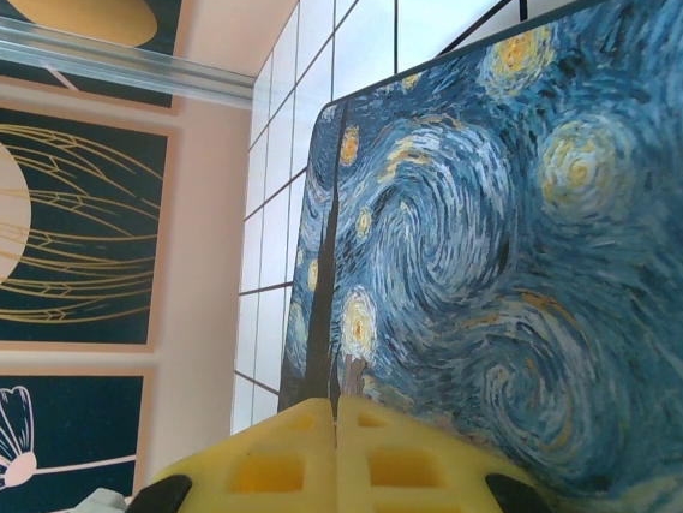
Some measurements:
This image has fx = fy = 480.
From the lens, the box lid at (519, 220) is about 8.2 cm away.
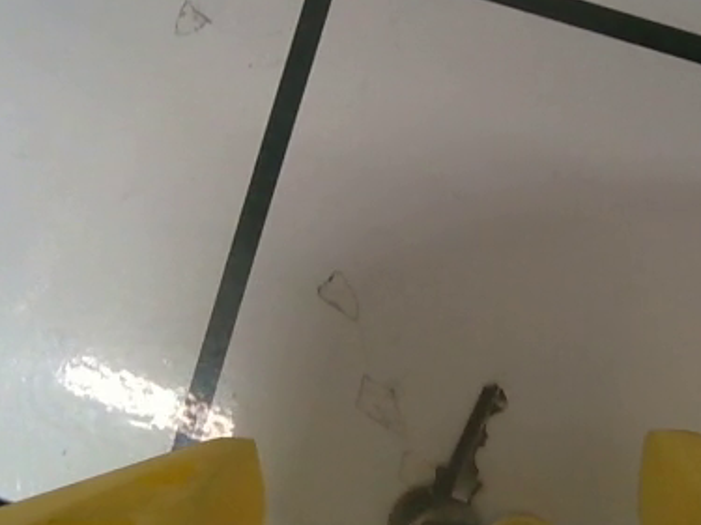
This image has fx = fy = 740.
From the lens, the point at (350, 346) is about 11.2 cm away.
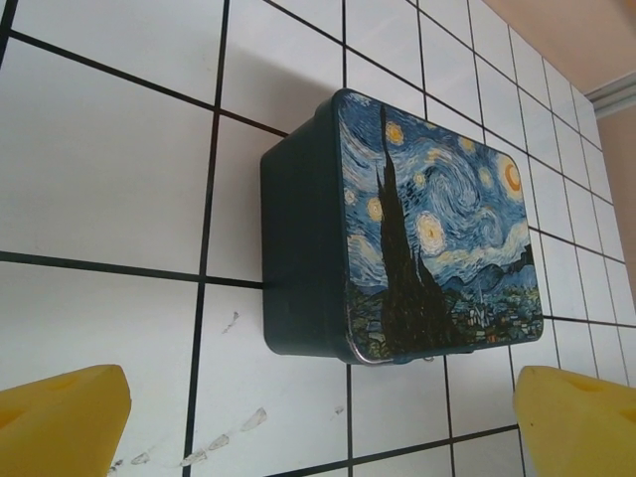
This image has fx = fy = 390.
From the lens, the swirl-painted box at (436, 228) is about 20.8 cm away.
